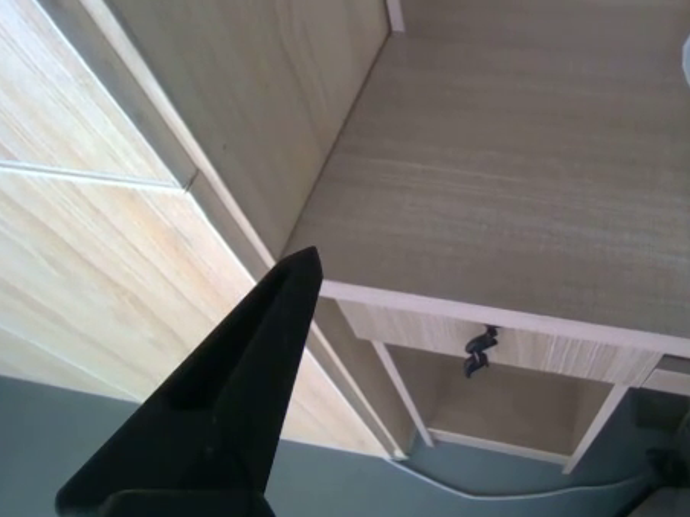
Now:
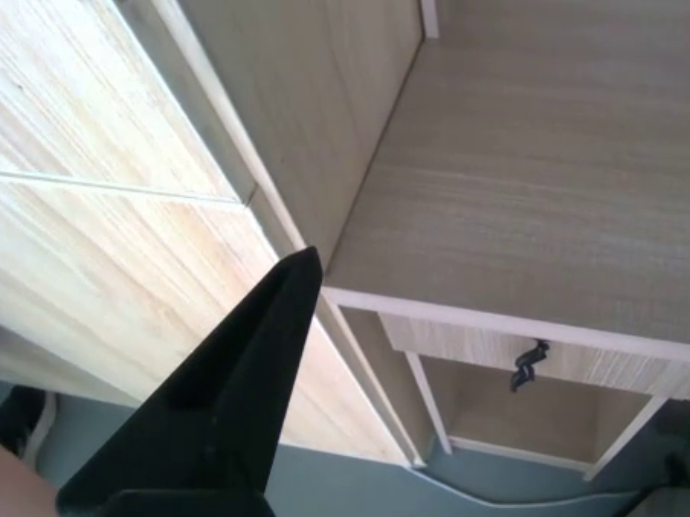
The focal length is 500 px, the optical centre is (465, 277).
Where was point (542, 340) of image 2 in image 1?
[492, 326]
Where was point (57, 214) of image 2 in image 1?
[10, 199]
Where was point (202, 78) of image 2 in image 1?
[130, 63]
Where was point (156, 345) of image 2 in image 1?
[127, 334]
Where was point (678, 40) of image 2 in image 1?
[640, 33]
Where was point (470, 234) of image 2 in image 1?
[423, 221]
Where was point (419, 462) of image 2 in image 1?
[399, 454]
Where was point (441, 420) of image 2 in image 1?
[418, 411]
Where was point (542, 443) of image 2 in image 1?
[520, 435]
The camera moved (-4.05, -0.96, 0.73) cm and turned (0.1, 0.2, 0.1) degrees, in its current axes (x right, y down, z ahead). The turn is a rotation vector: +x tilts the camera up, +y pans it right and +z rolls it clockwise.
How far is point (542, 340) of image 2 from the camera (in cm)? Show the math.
Same point in image 1: (492, 326)
Lens distortion: small
Without the rotation = (492, 326) rotated by (-0.1, -0.2, -0.1) degrees = (490, 327)
Parallax in x = 490 - 542 = -52 px
Pixels from centre = 490 - 465 = 25 px
Depth = (focal length * move right - pixels from centre * move ahead) / parallax = (500 * (-4.05) - 25 * 0.73) / (-52) = (-2025 - 18.25) / (-52) = -2043.25 / (-52) = 39.3 cm
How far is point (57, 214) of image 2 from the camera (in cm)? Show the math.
Same point in image 1: (10, 199)
Lens distortion: small
Without the rotation = (10, 199) rotated by (-0.1, -0.2, -0.1) degrees = (7, 200)
Parallax in x = 7 - 57 = -50 px
Pixels from centre = 7 - 465 = -458 px
Depth = (focal length * move right - pixels from centre * move ahead) / parallax = (500 * (-4.05) - (-458) * 0.73) / (-50) = (-2025 - (-334.34)) / (-50) = -1690.66 / (-50) = 33.8 cm
